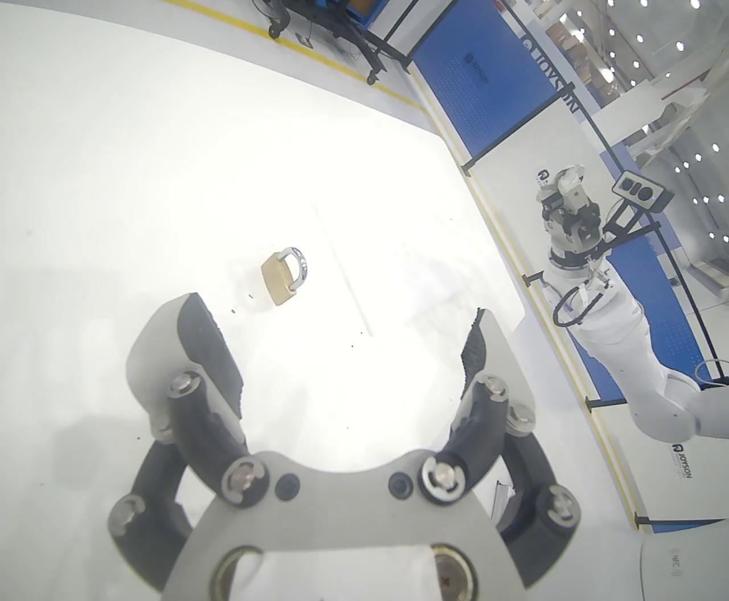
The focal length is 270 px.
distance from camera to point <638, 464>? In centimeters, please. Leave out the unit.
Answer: 264.0
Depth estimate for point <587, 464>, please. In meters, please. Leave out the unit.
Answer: 2.434
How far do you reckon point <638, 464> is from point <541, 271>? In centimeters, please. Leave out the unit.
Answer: 233.5
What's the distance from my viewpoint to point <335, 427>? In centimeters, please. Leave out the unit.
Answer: 27.3
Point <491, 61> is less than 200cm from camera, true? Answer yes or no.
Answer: No
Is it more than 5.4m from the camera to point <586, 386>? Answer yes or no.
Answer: No
